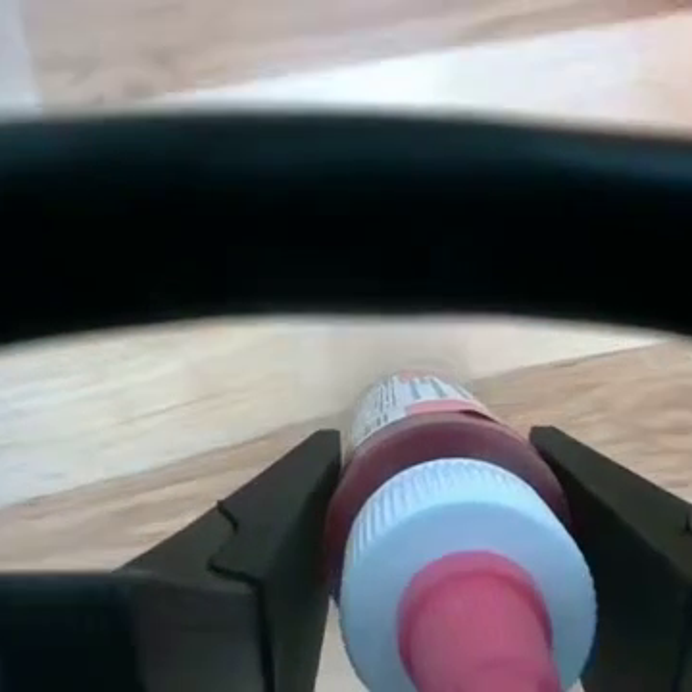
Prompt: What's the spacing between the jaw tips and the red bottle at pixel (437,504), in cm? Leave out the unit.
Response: 4.2

